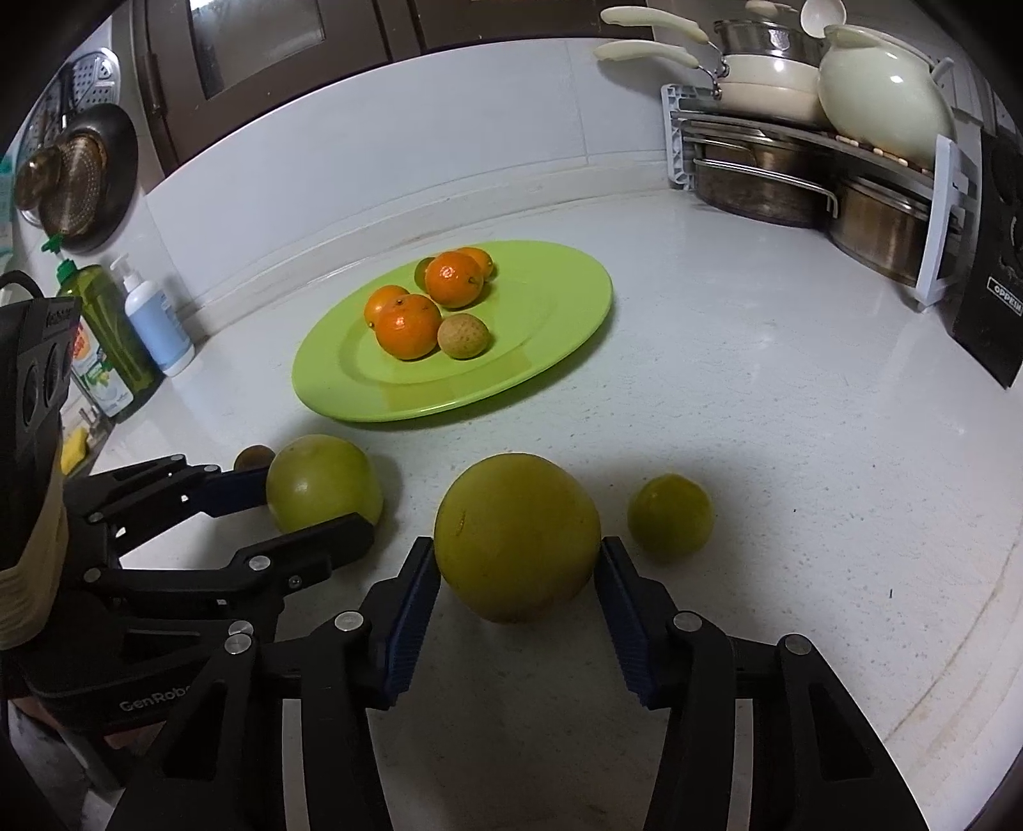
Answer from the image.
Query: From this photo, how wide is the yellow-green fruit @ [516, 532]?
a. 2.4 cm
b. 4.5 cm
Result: b
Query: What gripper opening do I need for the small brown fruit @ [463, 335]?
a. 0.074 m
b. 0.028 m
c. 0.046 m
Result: b
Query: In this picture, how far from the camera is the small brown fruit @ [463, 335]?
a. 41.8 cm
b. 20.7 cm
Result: b
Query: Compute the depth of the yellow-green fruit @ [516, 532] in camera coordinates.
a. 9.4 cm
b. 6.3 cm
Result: a
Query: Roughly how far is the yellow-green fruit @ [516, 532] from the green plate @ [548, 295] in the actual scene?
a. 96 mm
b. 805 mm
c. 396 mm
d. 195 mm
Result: d
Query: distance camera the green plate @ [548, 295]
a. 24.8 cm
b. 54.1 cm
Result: a
